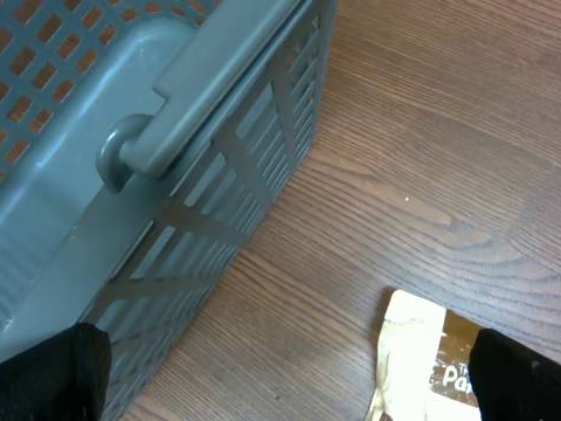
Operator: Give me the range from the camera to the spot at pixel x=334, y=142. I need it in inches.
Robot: 14.7in or so.
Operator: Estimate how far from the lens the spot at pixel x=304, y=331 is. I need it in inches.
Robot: Around 13.5in.
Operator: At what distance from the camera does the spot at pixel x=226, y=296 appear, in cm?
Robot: It's about 35.9cm away.
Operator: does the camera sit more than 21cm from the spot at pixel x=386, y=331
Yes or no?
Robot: Yes
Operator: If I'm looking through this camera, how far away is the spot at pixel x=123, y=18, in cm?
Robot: Maybe 37.2cm.
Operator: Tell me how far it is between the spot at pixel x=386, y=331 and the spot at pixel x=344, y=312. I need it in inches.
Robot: Best guess: 1.7in.
